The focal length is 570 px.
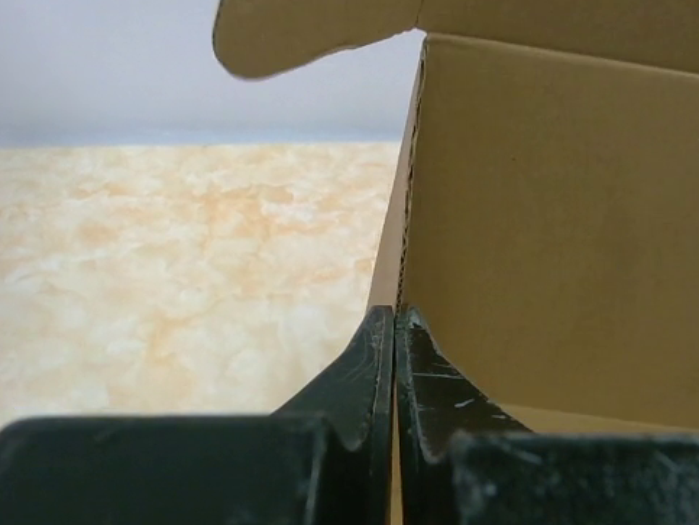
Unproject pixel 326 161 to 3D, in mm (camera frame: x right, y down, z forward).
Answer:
(-21, -94, 523)

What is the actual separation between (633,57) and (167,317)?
0.970ft

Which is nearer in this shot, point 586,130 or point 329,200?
point 586,130

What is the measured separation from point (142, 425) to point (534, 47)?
16.3 cm

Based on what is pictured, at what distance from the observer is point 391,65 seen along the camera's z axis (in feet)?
1.741

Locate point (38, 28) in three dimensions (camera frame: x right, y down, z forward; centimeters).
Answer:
(-23.0, -17.4, 42.9)

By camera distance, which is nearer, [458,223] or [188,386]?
[458,223]

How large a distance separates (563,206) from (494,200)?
0.025 meters

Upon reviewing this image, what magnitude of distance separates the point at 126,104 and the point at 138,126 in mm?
22

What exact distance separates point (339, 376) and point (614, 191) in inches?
5.49

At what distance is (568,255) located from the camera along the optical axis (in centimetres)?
20.8

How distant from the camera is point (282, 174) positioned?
1.628 ft

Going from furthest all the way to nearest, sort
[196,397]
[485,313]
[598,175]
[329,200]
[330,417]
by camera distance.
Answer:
[329,200]
[196,397]
[485,313]
[598,175]
[330,417]

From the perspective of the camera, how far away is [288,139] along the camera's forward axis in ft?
1.780

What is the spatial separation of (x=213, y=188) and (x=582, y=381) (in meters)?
0.326

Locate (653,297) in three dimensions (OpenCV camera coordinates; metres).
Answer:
(0.122, 0.014, 0.218)

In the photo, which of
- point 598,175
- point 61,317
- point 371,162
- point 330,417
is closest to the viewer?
point 330,417

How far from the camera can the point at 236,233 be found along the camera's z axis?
0.428 m

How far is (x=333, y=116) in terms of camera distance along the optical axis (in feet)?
1.810

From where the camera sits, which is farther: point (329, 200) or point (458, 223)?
point (329, 200)

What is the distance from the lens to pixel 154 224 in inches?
16.65

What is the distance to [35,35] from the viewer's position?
432 mm

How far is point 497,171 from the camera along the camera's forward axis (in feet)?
0.621
